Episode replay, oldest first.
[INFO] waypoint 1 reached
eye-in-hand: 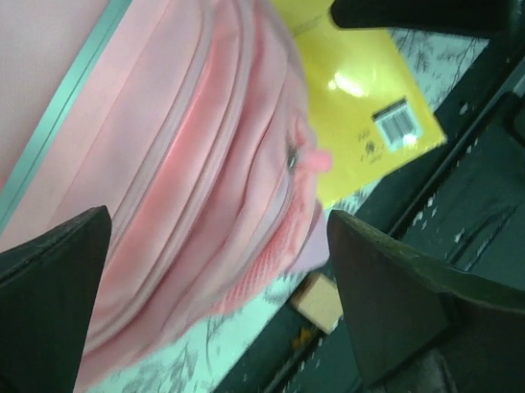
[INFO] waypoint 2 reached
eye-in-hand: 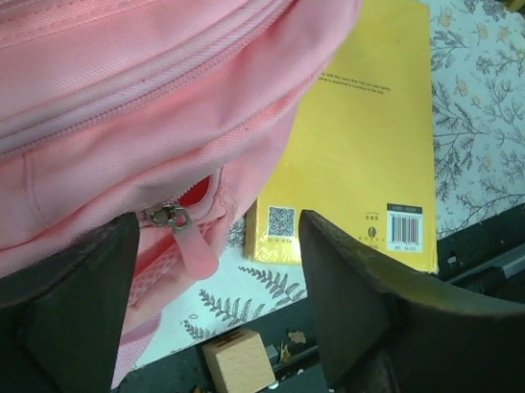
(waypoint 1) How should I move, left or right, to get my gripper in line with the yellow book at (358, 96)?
Right.

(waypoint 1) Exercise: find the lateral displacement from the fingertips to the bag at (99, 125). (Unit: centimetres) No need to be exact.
Left 6 cm.

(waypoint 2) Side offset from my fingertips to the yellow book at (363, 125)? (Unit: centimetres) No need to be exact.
Right 10 cm.

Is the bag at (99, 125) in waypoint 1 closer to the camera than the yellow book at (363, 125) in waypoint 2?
Yes.

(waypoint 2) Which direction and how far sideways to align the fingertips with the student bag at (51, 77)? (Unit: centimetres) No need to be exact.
Left 4 cm.

